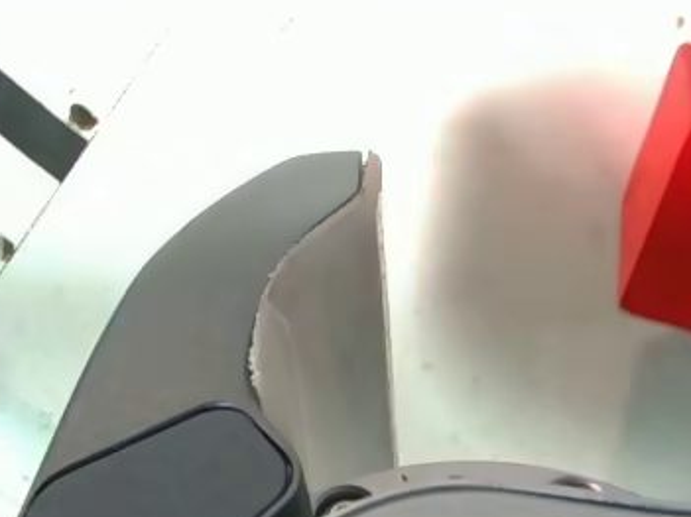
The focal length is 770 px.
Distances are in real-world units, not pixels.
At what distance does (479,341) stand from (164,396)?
142mm

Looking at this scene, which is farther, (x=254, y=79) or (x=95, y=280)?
(x=95, y=280)

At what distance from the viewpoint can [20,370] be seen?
282 mm

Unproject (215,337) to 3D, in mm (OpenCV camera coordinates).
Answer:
(-14, 8, 82)

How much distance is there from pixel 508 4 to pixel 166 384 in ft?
0.38

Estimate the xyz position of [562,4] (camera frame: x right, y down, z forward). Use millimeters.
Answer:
(44, -52, 153)

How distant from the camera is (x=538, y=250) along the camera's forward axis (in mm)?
187

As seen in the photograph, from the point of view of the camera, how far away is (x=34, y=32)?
0.649 feet

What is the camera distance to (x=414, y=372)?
222 millimetres

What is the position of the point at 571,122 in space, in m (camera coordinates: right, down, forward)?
(0.050, -0.030, 0.166)

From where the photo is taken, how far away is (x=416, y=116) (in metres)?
0.18

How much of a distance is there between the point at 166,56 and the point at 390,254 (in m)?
0.07

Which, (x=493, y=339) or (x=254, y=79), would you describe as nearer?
(x=254, y=79)

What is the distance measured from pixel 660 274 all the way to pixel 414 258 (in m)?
0.08

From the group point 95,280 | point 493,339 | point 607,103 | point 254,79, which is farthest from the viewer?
point 95,280

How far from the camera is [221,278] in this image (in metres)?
0.09

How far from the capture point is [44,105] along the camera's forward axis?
210 mm

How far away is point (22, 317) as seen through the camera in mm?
265

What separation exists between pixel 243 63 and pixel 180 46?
0.055 ft

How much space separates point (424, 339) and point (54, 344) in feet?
0.44

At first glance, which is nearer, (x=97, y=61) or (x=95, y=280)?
(x=97, y=61)

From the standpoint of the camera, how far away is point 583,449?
0.22 m

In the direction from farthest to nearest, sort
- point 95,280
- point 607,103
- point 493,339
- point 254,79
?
point 95,280 → point 493,339 → point 254,79 → point 607,103
